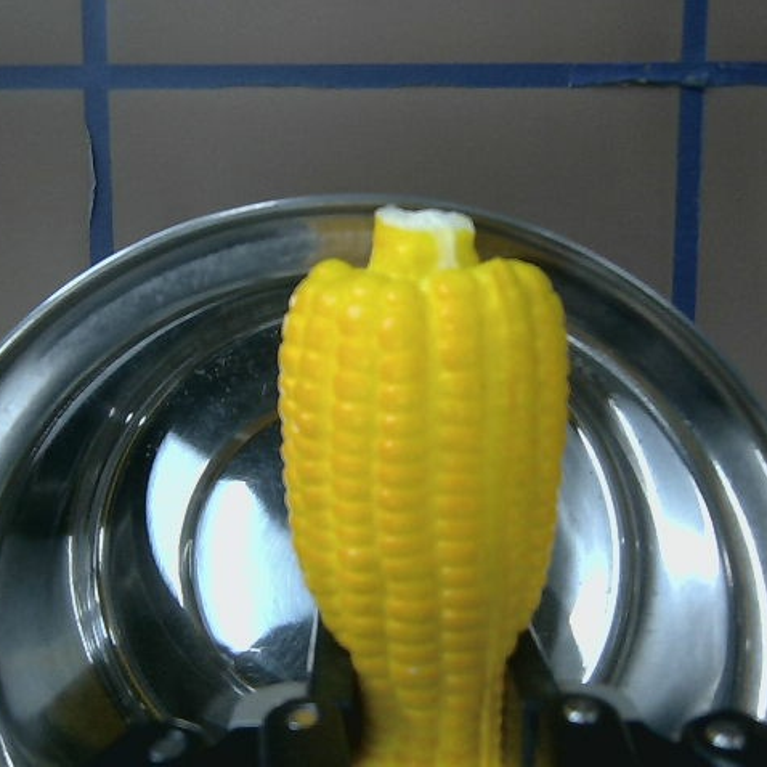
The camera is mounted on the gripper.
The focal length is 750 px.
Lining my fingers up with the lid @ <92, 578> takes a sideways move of 10.4 centimetres to the left.
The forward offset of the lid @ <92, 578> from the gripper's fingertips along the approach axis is 8.7 centimetres.
